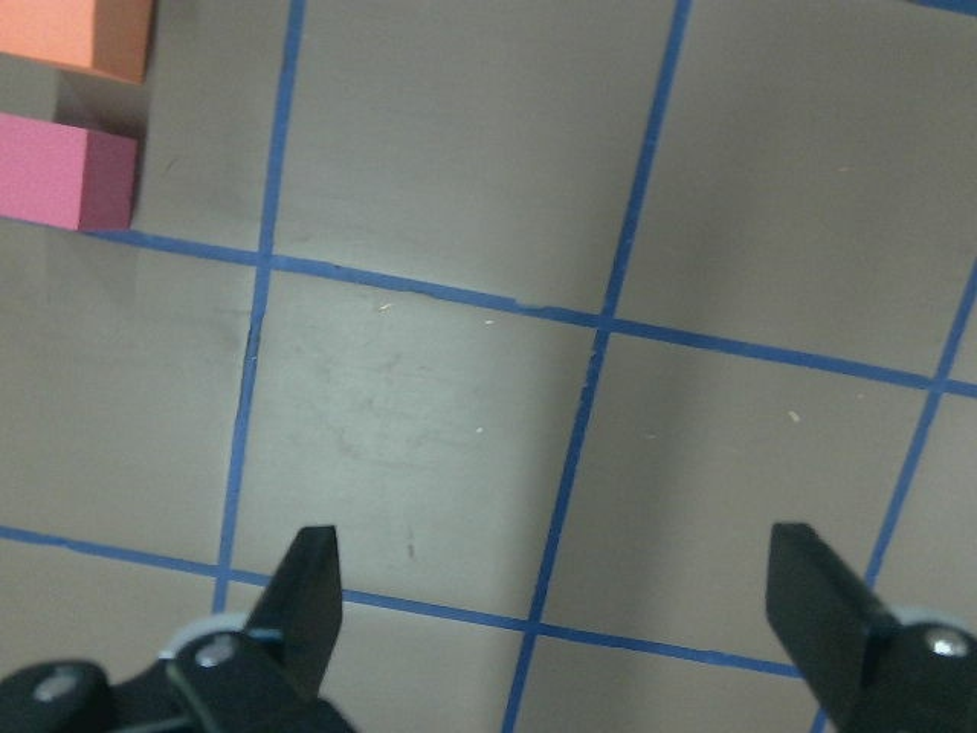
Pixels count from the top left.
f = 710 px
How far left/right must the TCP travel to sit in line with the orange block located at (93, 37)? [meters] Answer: Roughly 0.252 meters left.
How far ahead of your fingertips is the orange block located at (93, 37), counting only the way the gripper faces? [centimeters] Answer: About 28.6 centimeters along the axis.
